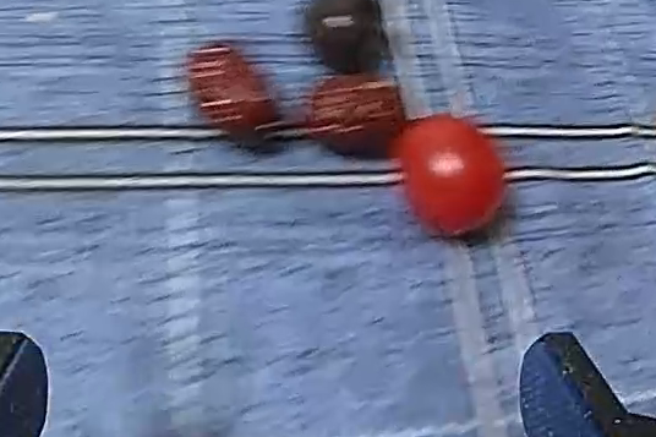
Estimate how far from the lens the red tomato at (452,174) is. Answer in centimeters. About 18.7 cm from the camera.
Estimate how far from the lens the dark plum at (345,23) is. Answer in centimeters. About 21.9 cm from the camera.
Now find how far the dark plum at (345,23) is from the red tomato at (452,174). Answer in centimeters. That's roughly 5.9 cm.
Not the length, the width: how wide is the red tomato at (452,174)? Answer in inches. 1.1 in, roughly.
